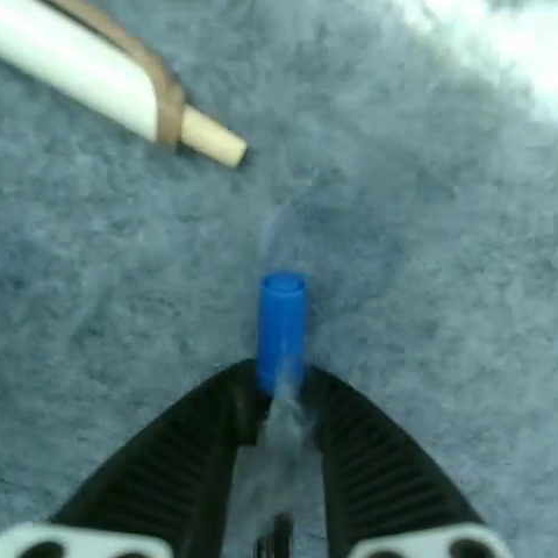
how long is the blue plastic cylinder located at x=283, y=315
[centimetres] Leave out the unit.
2.2
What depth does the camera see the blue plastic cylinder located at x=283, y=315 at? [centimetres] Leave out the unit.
10.8
